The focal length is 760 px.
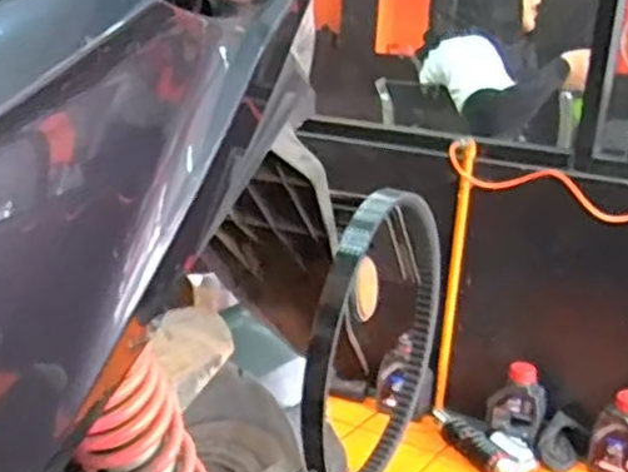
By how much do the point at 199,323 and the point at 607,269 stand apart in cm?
115.2

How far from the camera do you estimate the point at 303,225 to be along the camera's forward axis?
25.29 inches

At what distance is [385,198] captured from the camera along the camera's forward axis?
644 mm

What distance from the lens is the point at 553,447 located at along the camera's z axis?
4.982 ft

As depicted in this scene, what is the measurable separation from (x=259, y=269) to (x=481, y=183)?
2.951ft

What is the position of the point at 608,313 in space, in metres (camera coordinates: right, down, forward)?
(0.629, 0.166, 1.577)

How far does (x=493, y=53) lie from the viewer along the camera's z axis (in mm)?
1786

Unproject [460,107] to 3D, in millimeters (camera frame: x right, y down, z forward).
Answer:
(343, -289, 1795)

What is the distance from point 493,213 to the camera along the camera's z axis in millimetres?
1624

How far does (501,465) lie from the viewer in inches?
56.84

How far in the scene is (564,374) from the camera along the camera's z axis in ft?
5.486

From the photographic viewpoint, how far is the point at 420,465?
1479mm

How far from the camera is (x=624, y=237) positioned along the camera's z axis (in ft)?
4.820

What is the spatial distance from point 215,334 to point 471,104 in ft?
4.230

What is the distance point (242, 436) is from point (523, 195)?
106.7 cm

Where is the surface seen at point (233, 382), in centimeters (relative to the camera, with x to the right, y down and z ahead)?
(-6.8, 12.8, 65.5)

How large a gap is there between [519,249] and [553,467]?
0.467m
